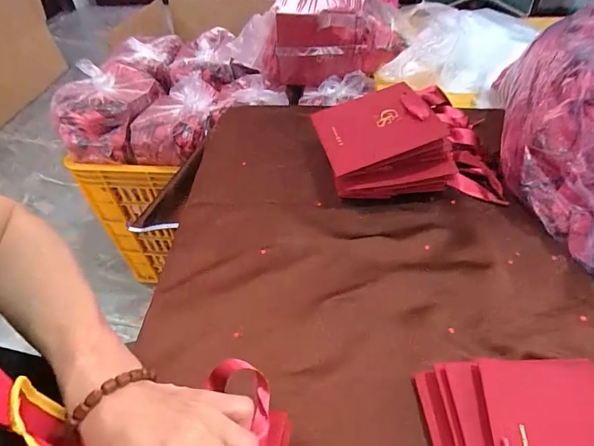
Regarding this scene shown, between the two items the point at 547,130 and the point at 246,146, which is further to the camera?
the point at 246,146

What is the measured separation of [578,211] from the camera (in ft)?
1.404

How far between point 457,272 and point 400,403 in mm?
158

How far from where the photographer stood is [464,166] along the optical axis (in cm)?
50.5

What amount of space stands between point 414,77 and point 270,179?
0.481 meters

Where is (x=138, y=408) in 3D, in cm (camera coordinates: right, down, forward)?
(-9.9, 11.6, 23.6)

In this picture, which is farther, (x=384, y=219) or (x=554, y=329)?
(x=384, y=219)

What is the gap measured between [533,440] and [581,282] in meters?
0.208

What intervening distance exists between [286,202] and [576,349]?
0.342m

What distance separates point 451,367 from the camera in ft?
1.023

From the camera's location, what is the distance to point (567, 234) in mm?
439

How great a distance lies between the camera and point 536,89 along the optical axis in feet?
1.557

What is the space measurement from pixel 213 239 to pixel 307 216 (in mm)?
119

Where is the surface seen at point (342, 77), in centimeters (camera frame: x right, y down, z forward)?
(8.6, -27.3, 70.9)

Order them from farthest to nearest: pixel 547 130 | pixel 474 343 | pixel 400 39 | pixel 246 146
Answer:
pixel 400 39 > pixel 246 146 > pixel 547 130 > pixel 474 343

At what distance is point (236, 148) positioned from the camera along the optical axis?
566 mm

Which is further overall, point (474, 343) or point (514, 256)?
point (514, 256)

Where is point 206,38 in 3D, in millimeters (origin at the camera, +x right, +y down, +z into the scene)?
(-218, -447, 916)

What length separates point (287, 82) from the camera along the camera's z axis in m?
0.774

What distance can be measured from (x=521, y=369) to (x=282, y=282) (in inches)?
8.99

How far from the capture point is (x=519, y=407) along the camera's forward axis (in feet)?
0.913

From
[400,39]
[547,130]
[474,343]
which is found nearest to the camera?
[474,343]

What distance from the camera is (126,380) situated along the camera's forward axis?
25.0 cm
